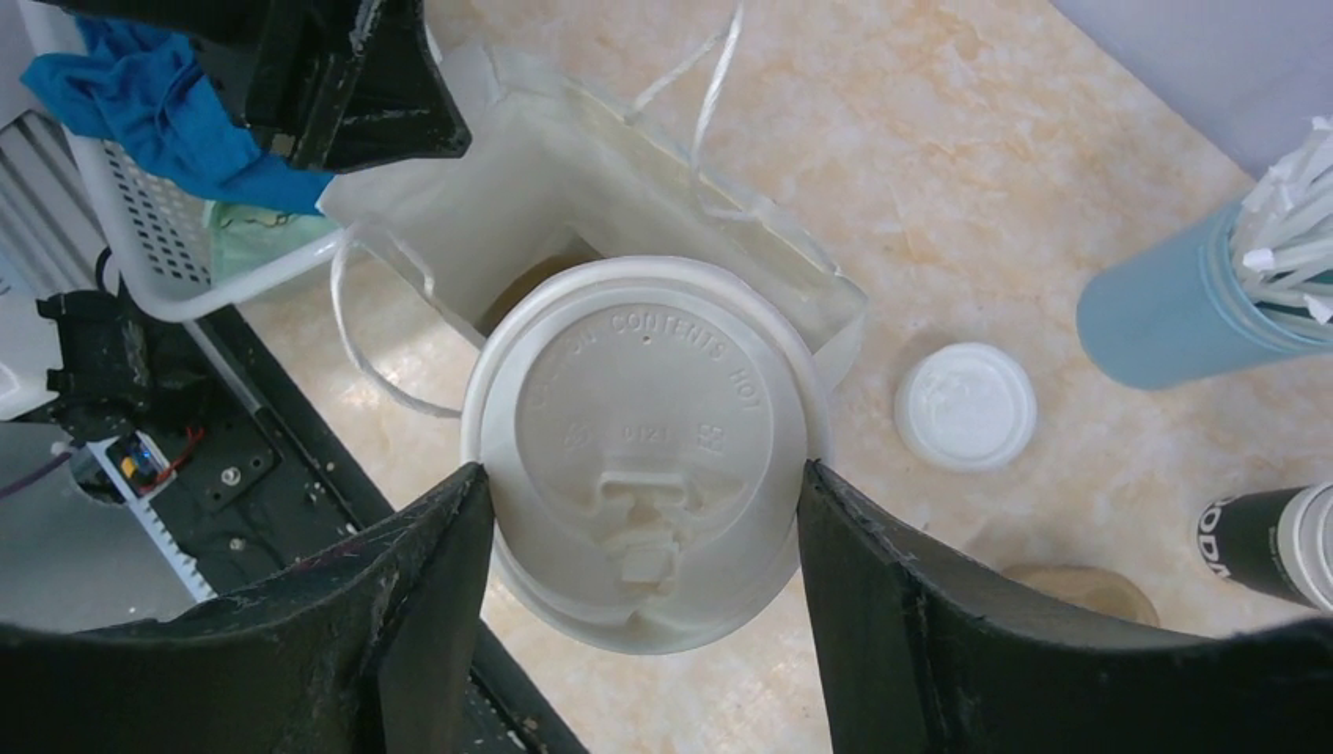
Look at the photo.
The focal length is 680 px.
the white lid at pixel [964, 407] breadth (centimeters) = 10
depth of the white lid at pixel [964, 407] (centimeters) = 50
